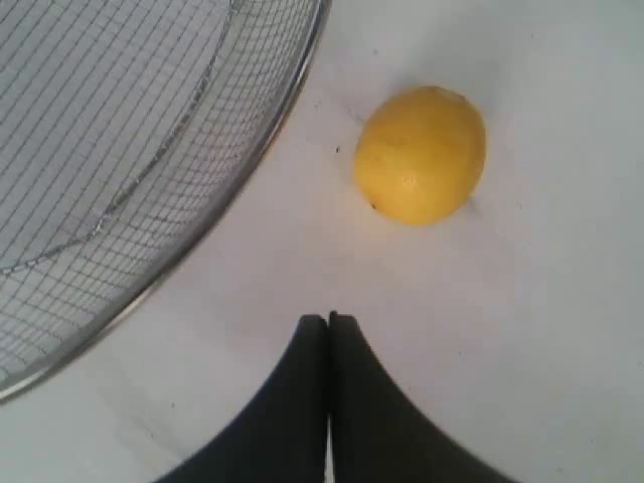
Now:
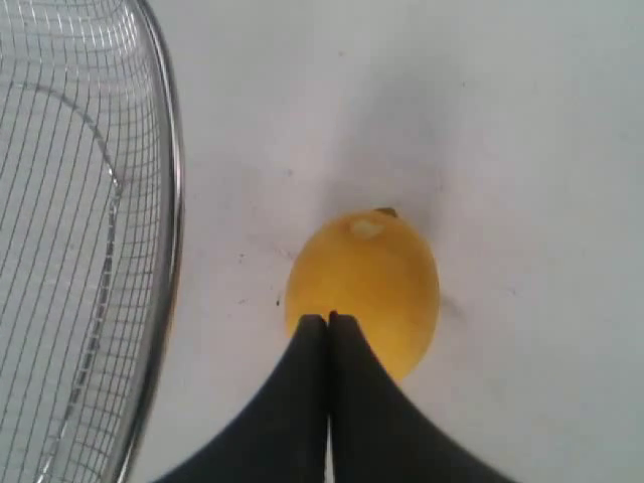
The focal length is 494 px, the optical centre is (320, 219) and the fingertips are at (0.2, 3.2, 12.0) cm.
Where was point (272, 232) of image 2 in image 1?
[348, 93]
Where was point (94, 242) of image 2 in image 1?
[206, 39]
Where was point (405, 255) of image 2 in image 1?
[472, 124]
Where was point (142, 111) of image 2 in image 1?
out of view
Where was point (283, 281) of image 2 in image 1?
[346, 135]
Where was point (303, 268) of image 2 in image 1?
[384, 116]
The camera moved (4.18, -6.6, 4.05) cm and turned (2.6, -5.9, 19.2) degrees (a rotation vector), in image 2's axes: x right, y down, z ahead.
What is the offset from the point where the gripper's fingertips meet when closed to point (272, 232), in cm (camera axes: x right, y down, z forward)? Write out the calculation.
Same point in image 1: (348, 93)
Lens distortion: small
Corrected for the turn = (348, 93) rotated by (-2.6, 5.9, -19.2) degrees = (359, 105)
Parallax in y = 105 - 232 = -127 px
Pixels from centre = 105 - 219 = -114 px
Depth = (focal length * move down - pixels from centre * move ahead) / parallax = (494 * (-6.6) - (-114) * 4.05) / (-127) = (-3260.4 - (-461.7)) / (-127) = -2798.7 / (-127) = 22.0 cm
Right of the camera = (x - centre x) * depth / focal length = (272 - 320) * 22.0 / 494 = -2.1 cm
Down from the camera = (y - centre y) * depth / focal length = (232 - 219) * 22.0 / 494 = 0.6 cm
Offset = (right, down, depth) - fingertips = (-2.1, 0.6, 22.0) - (0.2, 3.2, 12.0) = (-2.3, -2.6, 10.0) cm
Would closing now pinch that exact spot? no
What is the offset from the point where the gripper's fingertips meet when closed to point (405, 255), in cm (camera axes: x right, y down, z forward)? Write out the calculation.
Same point in image 1: (472, 124)
Lens distortion: small
Corrected for the turn = (472, 124) rotated by (-2.6, 5.9, -19.2) degrees = (489, 90)
Parallax in y = 90 - 255 = -165 px
Pixels from centre = 90 - 219 = -129 px
Depth = (focal length * move down - pixels from centre * move ahead) / parallax = (494 * (-6.6) - (-129) * 4.05) / (-165) = (-3260.4 - (-522.45)) / (-165) = -2737.95 / (-165) = 16.6 cm
Right of the camera = (x - centre x) * depth / focal length = (405 - 320) * 16.6 / 494 = 2.9 cm
Down from the camera = (y - centre y) * depth / focal length = (255 - 219) * 16.6 / 494 = 1.2 cm
Offset = (right, down, depth) - fingertips = (2.9, 1.2, 16.6) - (0.2, 3.2, 12.0) = (2.7, -2.0, 4.6) cm
Would closing now pinch that exact spot? no
